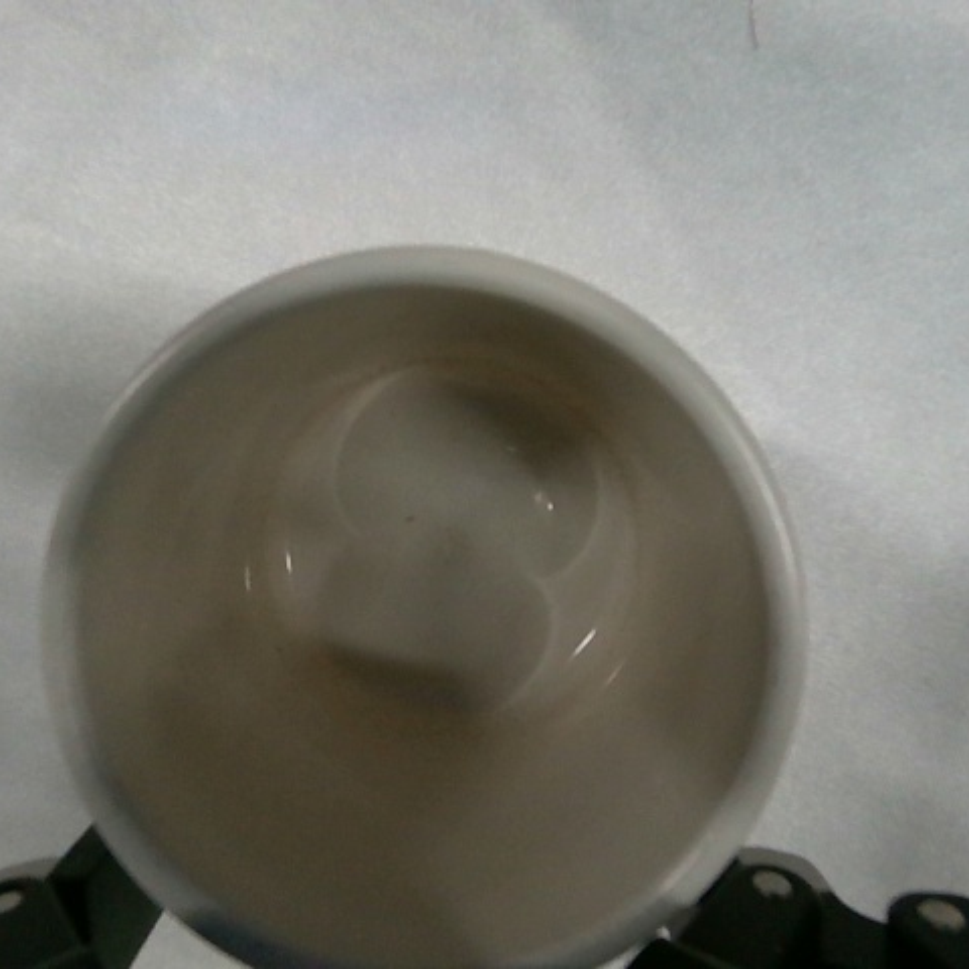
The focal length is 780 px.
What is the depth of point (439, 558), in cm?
17.0
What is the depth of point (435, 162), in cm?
17.5
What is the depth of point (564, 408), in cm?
16.7
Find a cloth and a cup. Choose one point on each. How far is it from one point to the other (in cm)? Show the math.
Cloth: at (850, 196), depth ≈ 17.2 cm
Cup: at (424, 600), depth ≈ 17.1 cm
Offset in the image plane ≈ 13.0 cm
Depth offset = 17.2 - 17.1 = 0.1 cm
Straight-line distance = √(offset in the image plane² + depth offset²) = √(13.0² + 0.1²) = 13.0 cm
